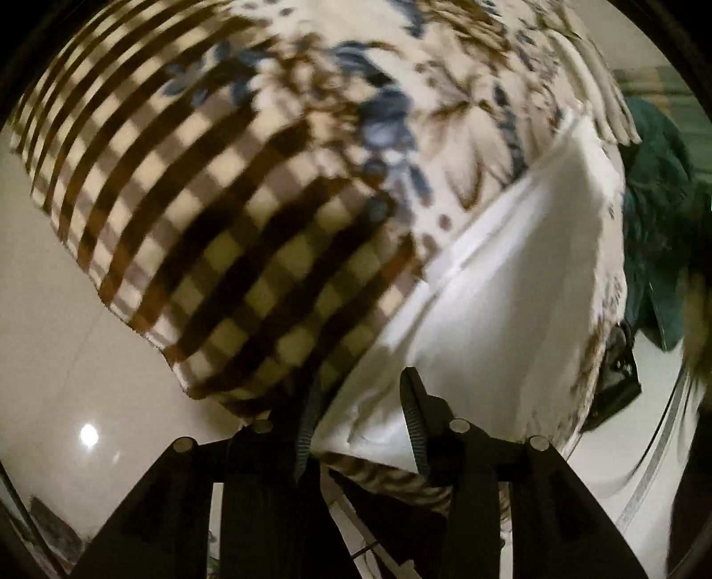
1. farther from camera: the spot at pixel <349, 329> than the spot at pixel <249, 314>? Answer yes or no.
yes
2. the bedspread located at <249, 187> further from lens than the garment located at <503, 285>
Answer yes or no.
no
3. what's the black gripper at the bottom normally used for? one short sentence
it's used for grabbing and holding things.
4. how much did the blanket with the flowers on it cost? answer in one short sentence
i can't tell its price from a photo.
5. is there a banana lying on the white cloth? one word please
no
